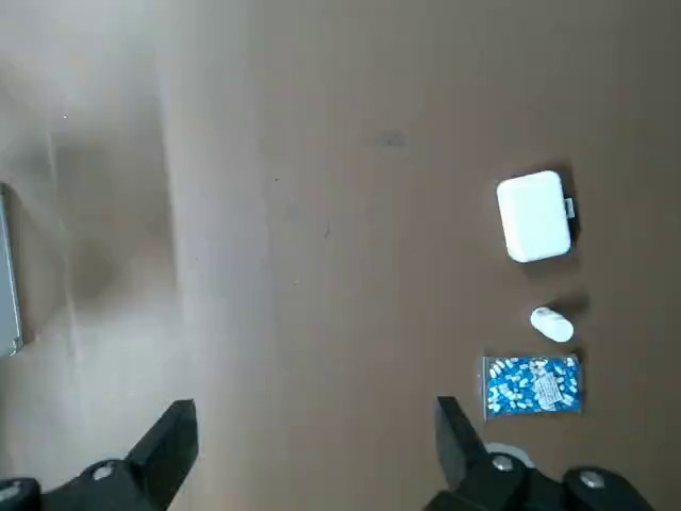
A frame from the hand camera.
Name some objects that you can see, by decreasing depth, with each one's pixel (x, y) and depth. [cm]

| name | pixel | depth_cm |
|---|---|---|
| grey metal object | [11, 335] | 57.3 |
| blue and white packet | [527, 384] | 56.8 |
| white round object | [551, 324] | 52.1 |
| white plastic box | [532, 208] | 51.7 |

